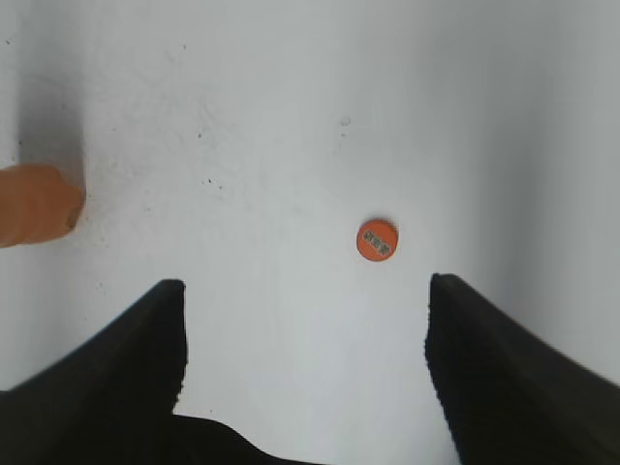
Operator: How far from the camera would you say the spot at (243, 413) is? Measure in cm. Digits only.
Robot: 37.8
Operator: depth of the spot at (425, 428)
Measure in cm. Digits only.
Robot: 35.4
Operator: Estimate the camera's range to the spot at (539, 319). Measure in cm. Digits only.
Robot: 33.0
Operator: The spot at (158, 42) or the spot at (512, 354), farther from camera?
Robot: spot at (158, 42)
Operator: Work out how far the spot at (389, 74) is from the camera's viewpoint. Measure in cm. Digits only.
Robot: 32.9
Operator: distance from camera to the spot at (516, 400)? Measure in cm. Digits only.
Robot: 7.5
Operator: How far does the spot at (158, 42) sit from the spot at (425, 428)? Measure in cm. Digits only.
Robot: 34.9
